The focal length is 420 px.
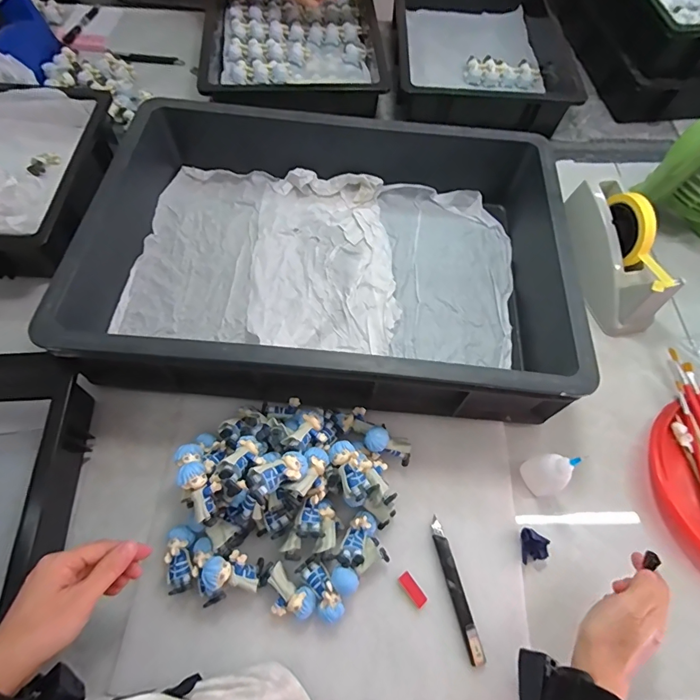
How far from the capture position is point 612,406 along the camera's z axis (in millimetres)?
563

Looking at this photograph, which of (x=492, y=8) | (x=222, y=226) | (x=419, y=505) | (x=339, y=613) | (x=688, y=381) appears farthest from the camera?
(x=492, y=8)

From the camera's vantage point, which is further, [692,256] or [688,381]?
[692,256]

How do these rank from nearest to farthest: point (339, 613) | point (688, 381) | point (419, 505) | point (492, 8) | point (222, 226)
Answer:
point (339, 613) < point (419, 505) < point (688, 381) < point (222, 226) < point (492, 8)

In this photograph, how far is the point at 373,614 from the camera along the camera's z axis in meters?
0.44

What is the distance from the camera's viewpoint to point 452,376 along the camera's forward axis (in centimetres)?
43.2

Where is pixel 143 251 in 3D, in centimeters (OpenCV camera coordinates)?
(-29.1, -13.9, 59.4)

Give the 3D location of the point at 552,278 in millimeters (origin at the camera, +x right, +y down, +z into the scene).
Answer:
(256, -90, 529)

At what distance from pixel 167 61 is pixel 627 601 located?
3.549 feet

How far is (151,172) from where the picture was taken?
60.8 centimetres

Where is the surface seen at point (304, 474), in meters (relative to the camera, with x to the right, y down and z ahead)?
(-0.045, 0.123, 0.419)

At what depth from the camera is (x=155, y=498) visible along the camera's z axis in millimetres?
480

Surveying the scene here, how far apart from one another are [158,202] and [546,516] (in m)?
0.67

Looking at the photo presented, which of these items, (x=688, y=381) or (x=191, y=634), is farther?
(x=688, y=381)

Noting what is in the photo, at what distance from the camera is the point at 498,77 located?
2.678ft

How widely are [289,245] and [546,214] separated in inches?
14.27

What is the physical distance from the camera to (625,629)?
13.46 inches

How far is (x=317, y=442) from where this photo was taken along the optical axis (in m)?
0.46

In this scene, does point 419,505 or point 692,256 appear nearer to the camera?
point 419,505

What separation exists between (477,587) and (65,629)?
376 millimetres

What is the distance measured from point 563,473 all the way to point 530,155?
43.7 cm

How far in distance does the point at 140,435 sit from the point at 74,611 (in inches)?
8.91

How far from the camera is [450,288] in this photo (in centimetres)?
61.7
